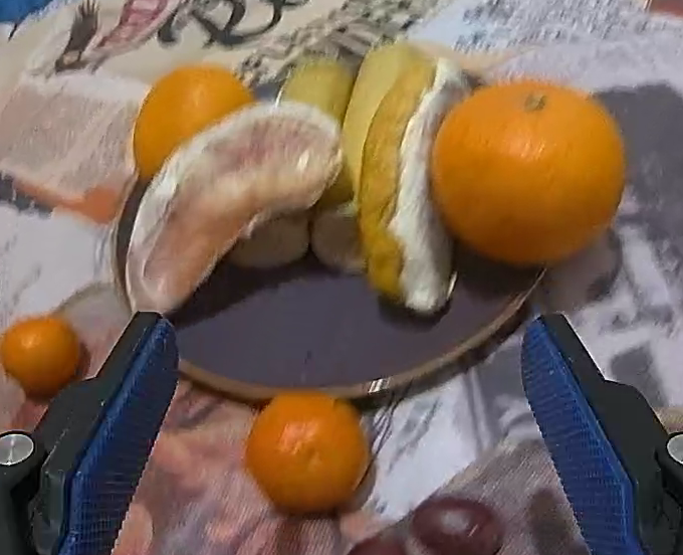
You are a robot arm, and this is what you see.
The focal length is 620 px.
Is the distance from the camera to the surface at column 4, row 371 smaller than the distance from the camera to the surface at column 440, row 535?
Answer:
Nope.
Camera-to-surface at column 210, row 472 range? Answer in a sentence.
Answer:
In this image, the depth of the surface at column 210, row 472 is roughly 20.2 cm.
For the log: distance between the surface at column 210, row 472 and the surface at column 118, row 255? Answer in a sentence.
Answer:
Measured point to point, the surface at column 210, row 472 and the surface at column 118, row 255 are 10.8 cm apart.
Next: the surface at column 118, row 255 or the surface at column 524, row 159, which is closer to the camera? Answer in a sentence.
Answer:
Of the surface at column 118, row 255 and the surface at column 524, row 159, nearest the camera position is the surface at column 524, row 159.
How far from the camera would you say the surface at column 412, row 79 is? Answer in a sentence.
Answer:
The surface at column 412, row 79 sits 23.8 cm from the camera.
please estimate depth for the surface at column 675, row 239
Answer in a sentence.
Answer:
The depth of the surface at column 675, row 239 is 22.5 cm.
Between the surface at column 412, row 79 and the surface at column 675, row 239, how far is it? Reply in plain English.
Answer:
Straight-line distance, the surface at column 675, row 239 to the surface at column 412, row 79: 12.6 cm.
